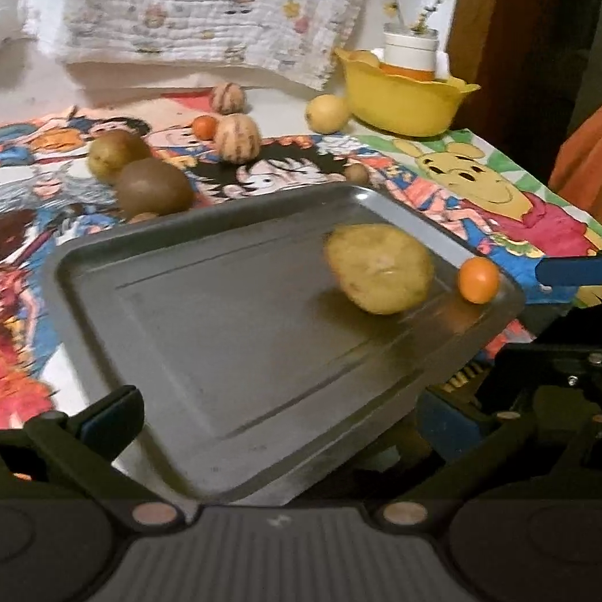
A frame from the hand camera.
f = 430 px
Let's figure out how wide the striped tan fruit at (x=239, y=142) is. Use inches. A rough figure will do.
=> 2 inches
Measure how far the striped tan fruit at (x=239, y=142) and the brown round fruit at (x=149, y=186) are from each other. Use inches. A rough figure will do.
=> 6 inches
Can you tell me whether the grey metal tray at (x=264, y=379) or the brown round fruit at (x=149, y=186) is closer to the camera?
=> the grey metal tray
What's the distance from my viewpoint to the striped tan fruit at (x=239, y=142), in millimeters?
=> 415 millimeters
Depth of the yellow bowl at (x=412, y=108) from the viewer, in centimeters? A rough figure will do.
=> 54 centimeters
